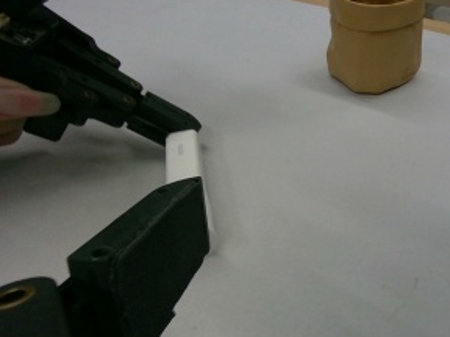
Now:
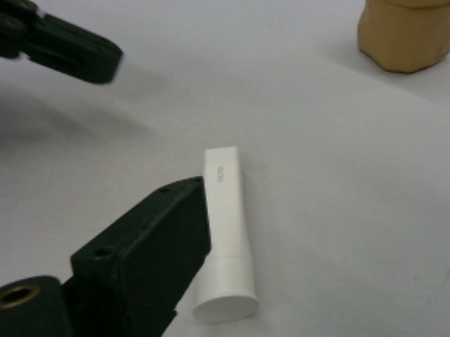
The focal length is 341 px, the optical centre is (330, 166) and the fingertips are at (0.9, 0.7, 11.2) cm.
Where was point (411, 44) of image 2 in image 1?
[376, 66]
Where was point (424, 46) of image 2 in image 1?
[389, 67]
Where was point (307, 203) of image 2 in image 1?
[276, 221]
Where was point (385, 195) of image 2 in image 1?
[354, 209]
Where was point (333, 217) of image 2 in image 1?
[302, 233]
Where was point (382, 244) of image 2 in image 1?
[350, 255]
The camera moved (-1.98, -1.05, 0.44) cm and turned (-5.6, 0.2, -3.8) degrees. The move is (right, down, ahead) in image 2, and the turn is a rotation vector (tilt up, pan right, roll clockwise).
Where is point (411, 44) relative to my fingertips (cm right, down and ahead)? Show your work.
Match in image 1: (376, 66)
Lens distortion: small
Without the rotation = (376, 66) rotated by (5.6, -0.2, 3.8) degrees = (384, 32)
Parallax in x = 384 − 411 = -27 px
Pixels from centre = 384 − 330 = 54 px
Depth = (focal length × move right − pixels from centre × move ahead) ÷ parallax = (341 × (-1.98) − 54 × 0.44) ÷ (-27) = (-675.18 − 23.76) ÷ (-27) = -698.94 ÷ (-27) = 25.9 cm
Right of the camera = (x − centre x) × depth ÷ focal length = (411 − 330) × 25.9 ÷ 341 = 6.2 cm
Down from the camera = (y − centre y) × depth ÷ focal length = (44 − 166) × 25.9 ÷ 341 = -9.3 cm
Offset = (right, down, depth) − fingertips = (6.2, -9.3, 25.9) − (0.9, 0.7, 11.2) = (5.3, -10.0, 14.7) cm
If I closed now, would that point be between the fingertips? no
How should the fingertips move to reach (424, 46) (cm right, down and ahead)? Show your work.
Match in image 1: (389, 67)
Lens distortion: small
Without the rotation = (389, 67) rotated by (5.6, -0.2, 3.8) degrees = (398, 34)
Parallax in x = 398 − 424 = -26 px
Pixels from centre = 398 − 330 = 68 px
Depth = (focal length × move right − pixels from centre × move ahead) ÷ parallax = (341 × (-1.98) − 68 × 0.44) ÷ (-26) = (-675.18 − 29.92) ÷ (-26) = -705.1 ÷ (-26) = 27.1 cm
Right of the camera ≈ 7.5 cm
Down from the camera ≈ -9.7 cm
Offset = (right, down, depth) − fingertips = (7.5, -9.7, 27.1) − (0.9, 0.7, 11.2) = (6.6, -10.4, 15.9) cm
If I closed now, would that point be between the fingertips? no
